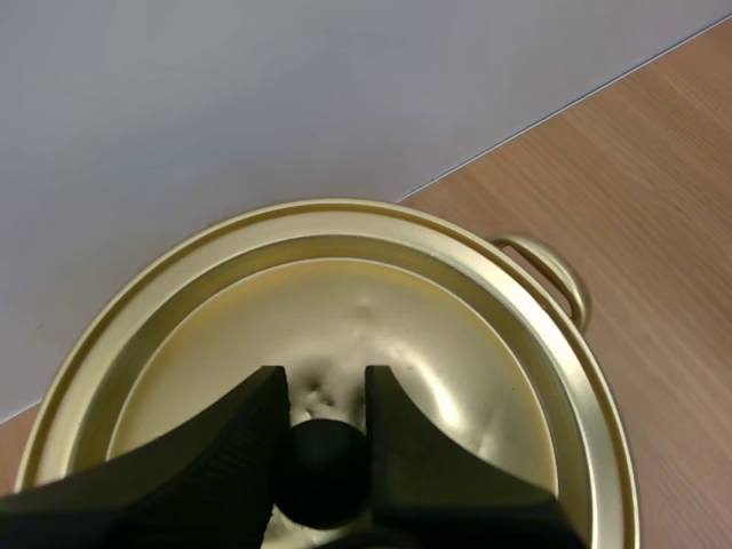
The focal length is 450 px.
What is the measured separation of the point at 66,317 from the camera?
192mm

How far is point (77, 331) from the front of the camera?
20.5 cm

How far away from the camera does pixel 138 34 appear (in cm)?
11.4

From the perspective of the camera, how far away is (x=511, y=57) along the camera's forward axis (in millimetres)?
221

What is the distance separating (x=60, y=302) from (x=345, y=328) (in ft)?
0.409

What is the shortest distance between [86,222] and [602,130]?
0.995ft

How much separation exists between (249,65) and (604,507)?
6.68 inches

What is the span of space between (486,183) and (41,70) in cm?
23.2

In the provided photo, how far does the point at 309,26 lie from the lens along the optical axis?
0.141 metres

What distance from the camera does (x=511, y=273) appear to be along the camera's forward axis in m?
0.141

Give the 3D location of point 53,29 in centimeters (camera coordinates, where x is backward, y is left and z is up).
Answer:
(-10.3, 7.5, 5.7)

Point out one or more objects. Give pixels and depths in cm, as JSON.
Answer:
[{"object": "knob", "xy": [323, 469], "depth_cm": 10.9}]

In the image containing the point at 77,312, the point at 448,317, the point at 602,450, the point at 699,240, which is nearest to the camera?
the point at 602,450

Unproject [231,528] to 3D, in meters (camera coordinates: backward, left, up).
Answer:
(-0.085, 0.027, -0.049)

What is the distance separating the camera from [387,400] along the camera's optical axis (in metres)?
0.098

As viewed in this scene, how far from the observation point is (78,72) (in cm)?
11.3

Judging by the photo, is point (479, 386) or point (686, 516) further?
point (686, 516)

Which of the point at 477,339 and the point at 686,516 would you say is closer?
the point at 477,339
